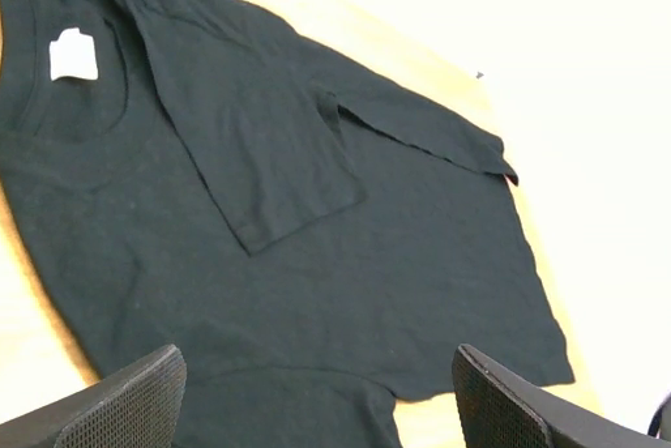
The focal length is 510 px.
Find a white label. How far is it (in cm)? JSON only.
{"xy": [69, 52], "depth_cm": 33.7}
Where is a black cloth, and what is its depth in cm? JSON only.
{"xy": [242, 199], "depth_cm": 40.4}
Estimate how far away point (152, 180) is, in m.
0.355
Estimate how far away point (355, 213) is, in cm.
50.3
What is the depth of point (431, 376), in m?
0.500
